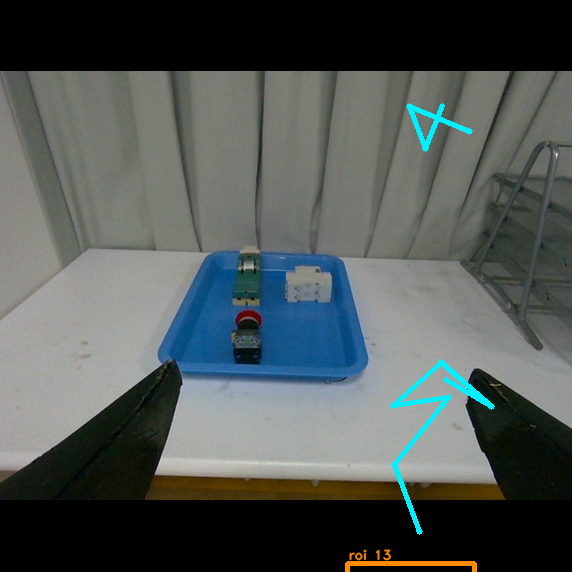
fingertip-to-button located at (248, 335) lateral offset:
0.058 m to the left
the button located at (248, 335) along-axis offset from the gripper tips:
0.299 m
